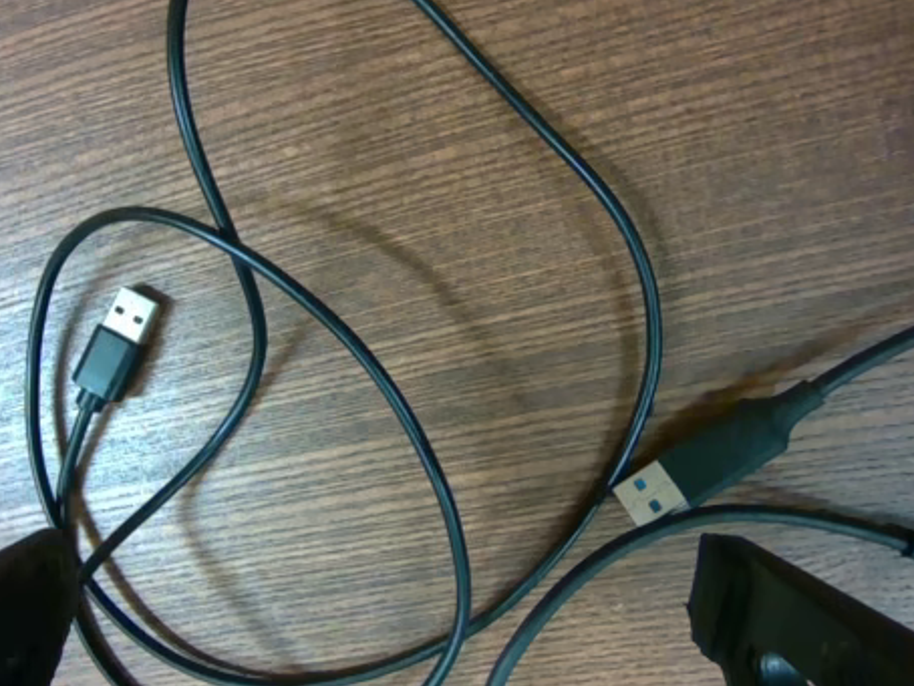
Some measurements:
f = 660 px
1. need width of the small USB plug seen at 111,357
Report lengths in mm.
15 mm
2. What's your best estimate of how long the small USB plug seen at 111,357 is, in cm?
3.1 cm
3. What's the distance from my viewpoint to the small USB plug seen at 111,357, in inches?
7.0 in
